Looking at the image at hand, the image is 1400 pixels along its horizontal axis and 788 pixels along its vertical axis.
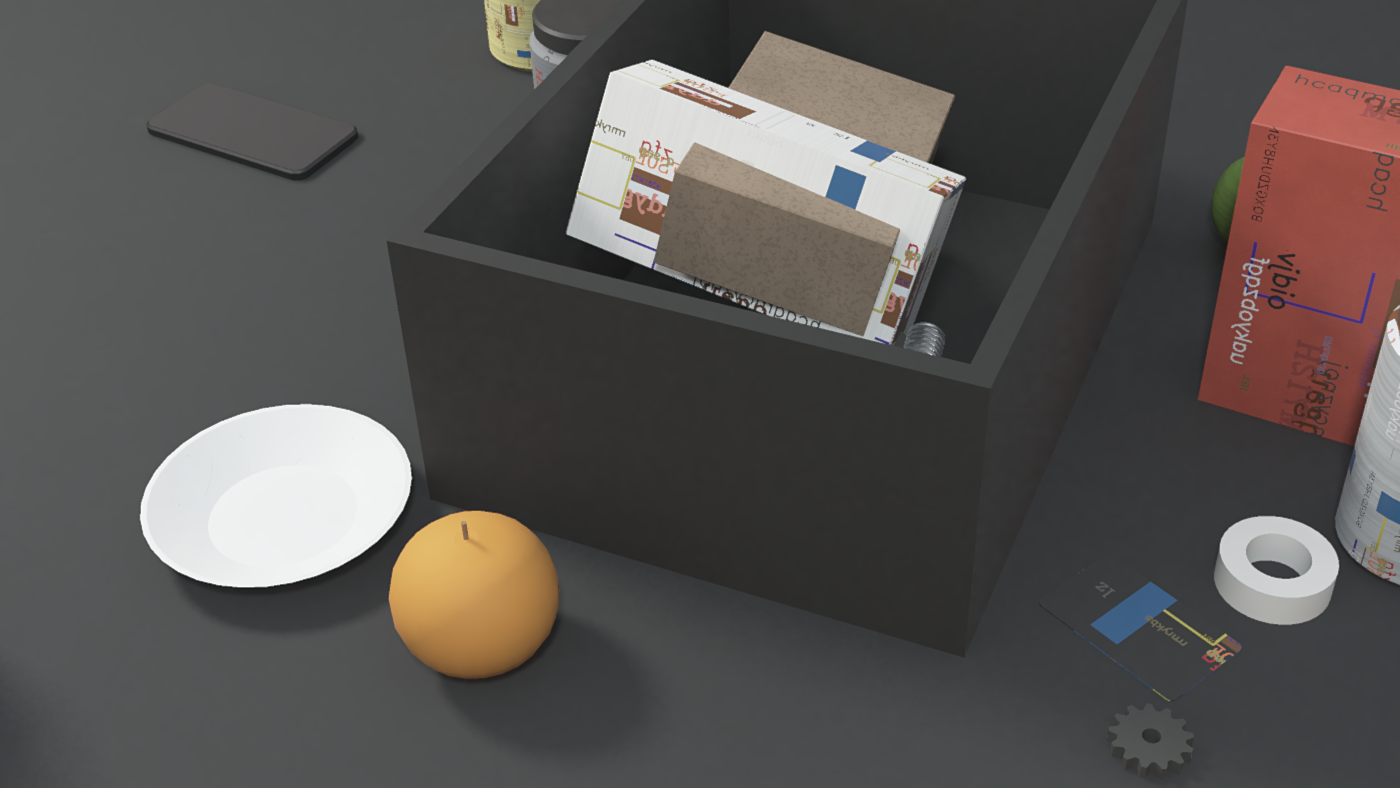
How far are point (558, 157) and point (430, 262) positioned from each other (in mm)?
153

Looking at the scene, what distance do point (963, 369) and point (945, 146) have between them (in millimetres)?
421

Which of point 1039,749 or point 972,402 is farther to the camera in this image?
point 1039,749

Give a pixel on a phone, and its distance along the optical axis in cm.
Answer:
(253,131), 126.1 cm

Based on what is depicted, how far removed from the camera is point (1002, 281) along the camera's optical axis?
111.1 cm

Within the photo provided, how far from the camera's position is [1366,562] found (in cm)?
91.0

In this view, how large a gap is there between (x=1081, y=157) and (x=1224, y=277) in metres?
0.120

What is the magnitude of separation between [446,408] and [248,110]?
1.491 ft

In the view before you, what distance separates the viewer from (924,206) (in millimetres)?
893

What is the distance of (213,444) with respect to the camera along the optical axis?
0.992m

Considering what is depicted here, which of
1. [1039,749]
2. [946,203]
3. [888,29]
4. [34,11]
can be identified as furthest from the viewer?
[34,11]

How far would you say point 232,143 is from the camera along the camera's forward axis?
49.21 inches

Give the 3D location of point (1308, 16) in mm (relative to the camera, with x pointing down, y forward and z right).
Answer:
(-284, 1362, 458)

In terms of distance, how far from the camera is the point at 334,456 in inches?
39.19

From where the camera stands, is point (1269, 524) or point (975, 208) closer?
point (1269, 524)

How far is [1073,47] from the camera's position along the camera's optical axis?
1093 millimetres

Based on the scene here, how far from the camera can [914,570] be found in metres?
0.858

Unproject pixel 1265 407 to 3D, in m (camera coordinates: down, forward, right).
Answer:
(0.007, 1.004, 0.313)
